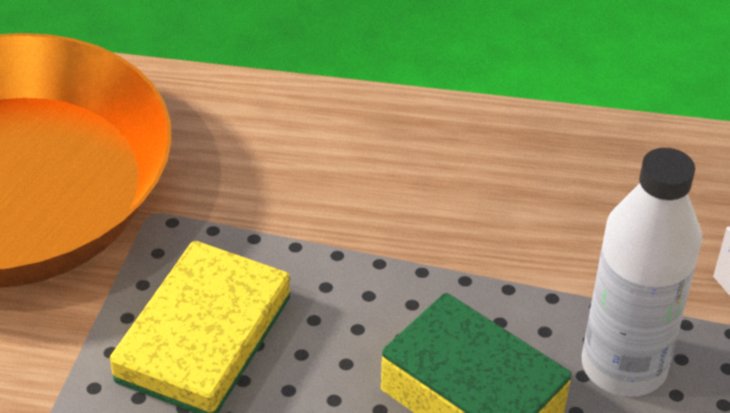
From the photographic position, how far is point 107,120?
1.139 meters

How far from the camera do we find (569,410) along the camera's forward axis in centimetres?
96.3

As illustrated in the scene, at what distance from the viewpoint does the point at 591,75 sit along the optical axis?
2.342 metres

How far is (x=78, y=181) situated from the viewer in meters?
1.094

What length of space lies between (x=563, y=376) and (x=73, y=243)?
0.355 meters

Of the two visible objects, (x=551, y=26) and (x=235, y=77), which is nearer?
(x=235, y=77)

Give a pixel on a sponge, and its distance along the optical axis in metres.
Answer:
(201, 329), 0.973 metres

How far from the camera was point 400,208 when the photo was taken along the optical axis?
1.086 meters

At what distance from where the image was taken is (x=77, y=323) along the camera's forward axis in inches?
39.65

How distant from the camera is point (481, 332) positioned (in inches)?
37.56

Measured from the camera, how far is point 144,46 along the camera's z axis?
2.373 m

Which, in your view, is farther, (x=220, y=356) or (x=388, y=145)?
(x=388, y=145)

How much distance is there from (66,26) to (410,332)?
5.182 ft

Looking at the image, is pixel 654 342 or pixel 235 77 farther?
pixel 235 77

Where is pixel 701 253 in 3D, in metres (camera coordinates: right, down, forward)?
(0.235, 0.033, 1.060)

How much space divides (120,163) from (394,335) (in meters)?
0.253

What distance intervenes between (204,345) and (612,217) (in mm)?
270

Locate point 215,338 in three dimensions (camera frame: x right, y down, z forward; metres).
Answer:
(-0.095, 0.084, 0.968)
